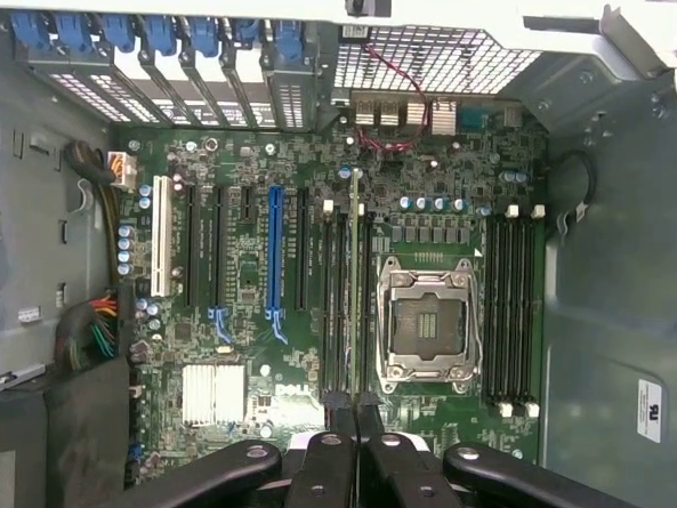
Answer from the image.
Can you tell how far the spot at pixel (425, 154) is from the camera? ~342 mm
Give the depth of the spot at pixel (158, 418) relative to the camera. ~327 mm
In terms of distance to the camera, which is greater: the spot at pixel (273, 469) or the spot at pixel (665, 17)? the spot at pixel (665, 17)
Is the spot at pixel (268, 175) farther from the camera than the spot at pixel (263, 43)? yes
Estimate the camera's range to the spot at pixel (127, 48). ~220 mm
